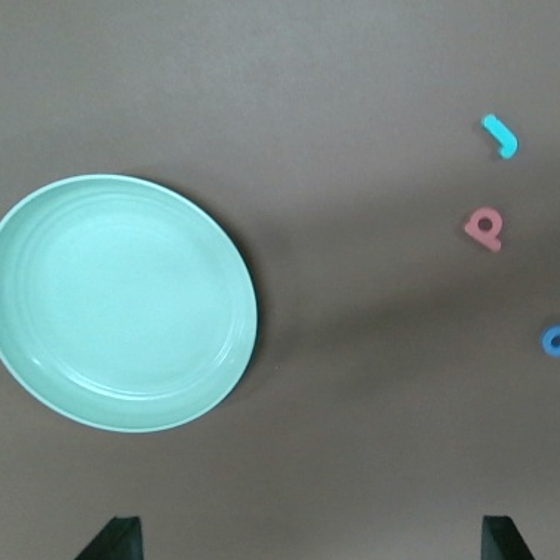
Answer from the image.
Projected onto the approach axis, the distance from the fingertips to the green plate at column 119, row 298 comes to 0.27 m.
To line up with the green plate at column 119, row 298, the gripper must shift left.
